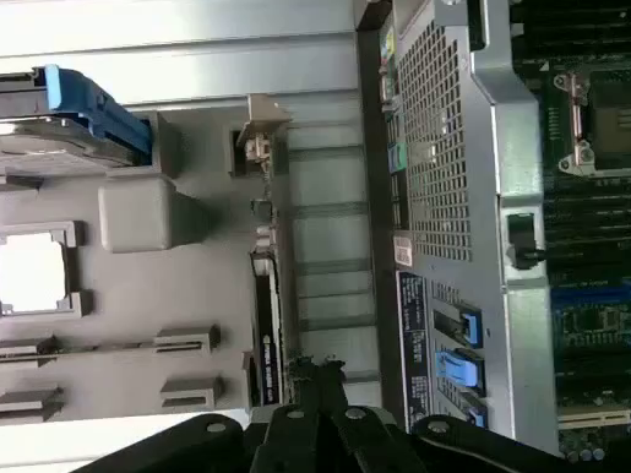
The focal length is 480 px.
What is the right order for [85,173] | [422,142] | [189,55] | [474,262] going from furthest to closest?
[189,55] → [85,173] → [422,142] → [474,262]

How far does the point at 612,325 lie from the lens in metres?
0.335

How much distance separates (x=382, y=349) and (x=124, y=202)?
8.16 inches

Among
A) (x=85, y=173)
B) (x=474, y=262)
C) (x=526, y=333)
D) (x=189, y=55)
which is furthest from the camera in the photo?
(x=189, y=55)

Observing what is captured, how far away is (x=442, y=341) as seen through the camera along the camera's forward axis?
30.3cm

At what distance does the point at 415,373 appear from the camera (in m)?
0.326

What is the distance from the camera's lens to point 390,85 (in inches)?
11.83

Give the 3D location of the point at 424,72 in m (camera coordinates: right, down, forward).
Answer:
(0.054, -0.081, 0.242)

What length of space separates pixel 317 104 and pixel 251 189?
73 mm

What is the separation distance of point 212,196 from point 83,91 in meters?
0.151

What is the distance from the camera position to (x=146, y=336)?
0.322m

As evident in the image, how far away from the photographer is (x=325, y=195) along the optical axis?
33.2 centimetres

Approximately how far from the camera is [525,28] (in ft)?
1.059

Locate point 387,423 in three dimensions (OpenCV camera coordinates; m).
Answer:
(0.016, 0.041, 0.107)

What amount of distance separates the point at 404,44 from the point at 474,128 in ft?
0.343

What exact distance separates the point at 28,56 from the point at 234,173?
0.559 feet

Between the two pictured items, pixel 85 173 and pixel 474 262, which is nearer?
pixel 474 262

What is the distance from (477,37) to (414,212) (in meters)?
0.108

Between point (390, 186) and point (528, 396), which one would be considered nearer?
point (528, 396)

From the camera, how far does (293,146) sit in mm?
330

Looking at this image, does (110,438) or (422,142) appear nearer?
(422,142)

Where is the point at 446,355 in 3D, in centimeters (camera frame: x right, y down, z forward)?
(5.9, 5.4, 22.0)

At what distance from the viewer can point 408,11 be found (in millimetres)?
268
